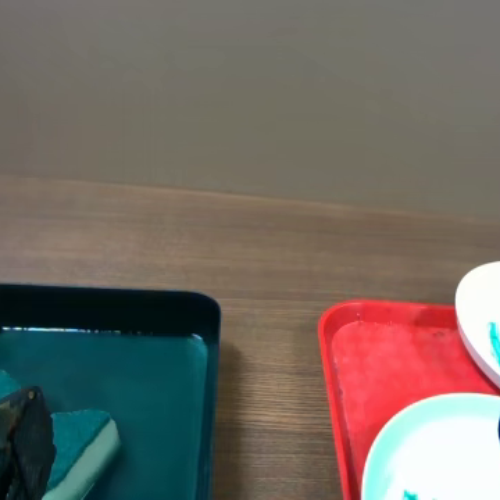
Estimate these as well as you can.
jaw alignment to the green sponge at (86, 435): Left 10cm, down 12cm
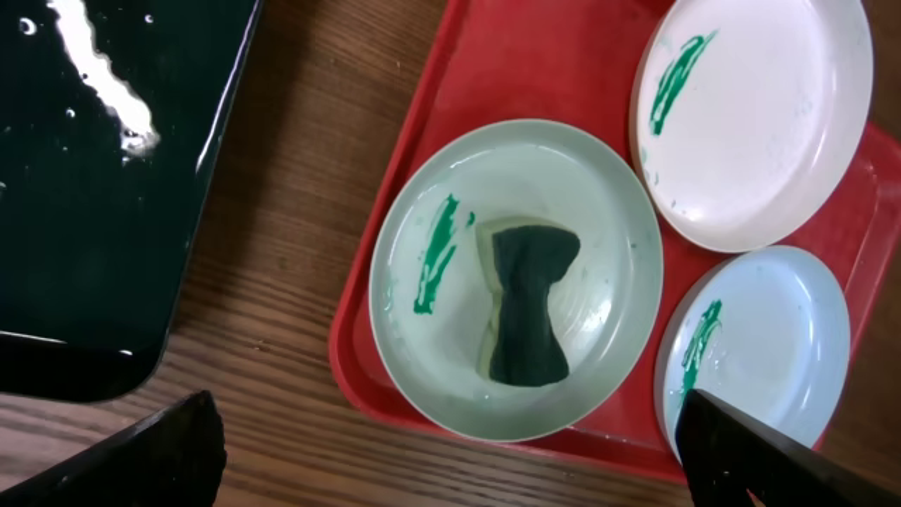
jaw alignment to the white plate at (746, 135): Right 21cm, up 1cm
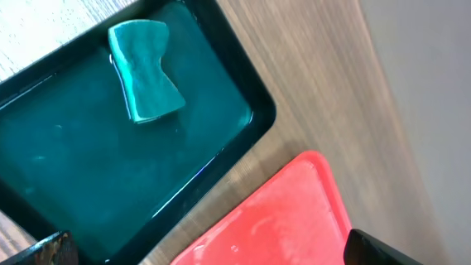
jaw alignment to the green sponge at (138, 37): Left 7cm, up 6cm
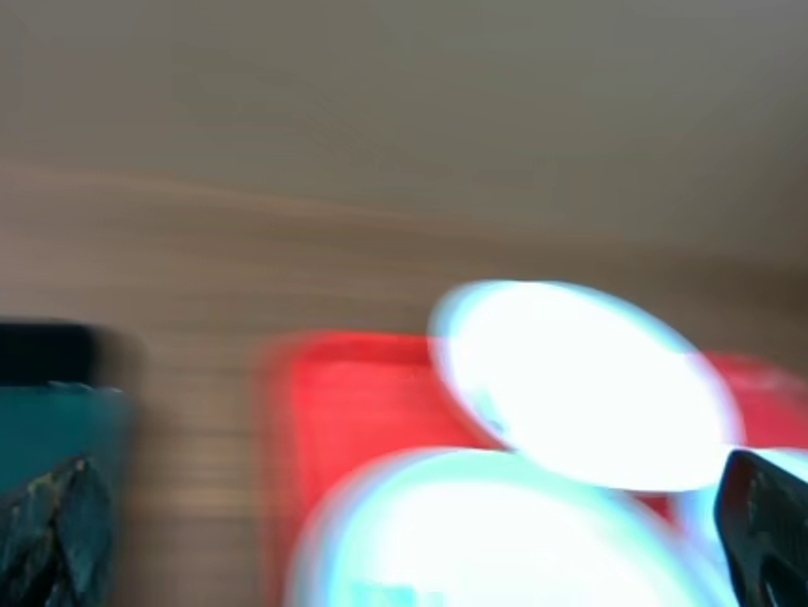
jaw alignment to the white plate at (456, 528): Right 2cm, down 18cm
